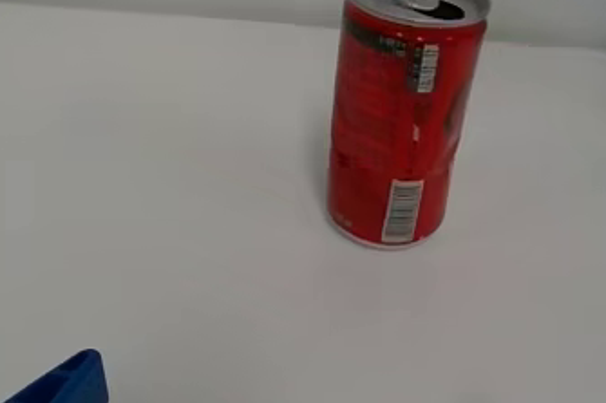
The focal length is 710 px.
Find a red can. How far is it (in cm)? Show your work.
Pixel: (407, 62)
Endpoints: (335, 96), (462, 116)
Apparent size = sqrt((462 - 335)^2 + (116 - 96)^2) = 129 px
True size ≈ 4.7 cm
Depth = focal length * true size / apparent size = 710 * 4.7 / 129 = 25.9 cm
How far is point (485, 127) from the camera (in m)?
0.384
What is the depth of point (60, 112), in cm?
34.8
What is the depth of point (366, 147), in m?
0.263
